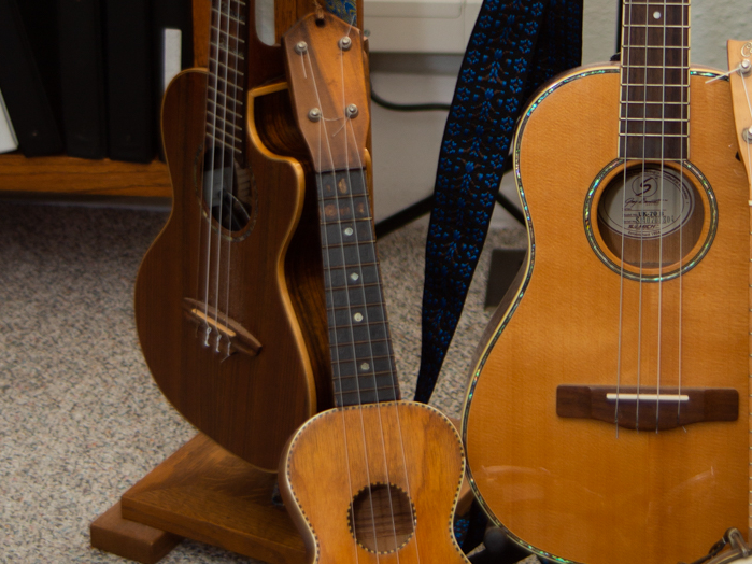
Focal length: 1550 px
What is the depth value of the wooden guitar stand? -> 1.297 m
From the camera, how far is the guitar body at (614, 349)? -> 1.127 m
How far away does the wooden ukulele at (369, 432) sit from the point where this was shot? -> 1.118 m
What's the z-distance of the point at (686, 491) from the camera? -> 1.136 m
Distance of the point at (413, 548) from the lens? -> 1.102 m
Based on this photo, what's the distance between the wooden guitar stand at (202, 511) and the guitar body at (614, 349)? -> 0.387 m
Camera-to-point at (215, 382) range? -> 1.238 m
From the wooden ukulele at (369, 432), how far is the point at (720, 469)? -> 0.258 m
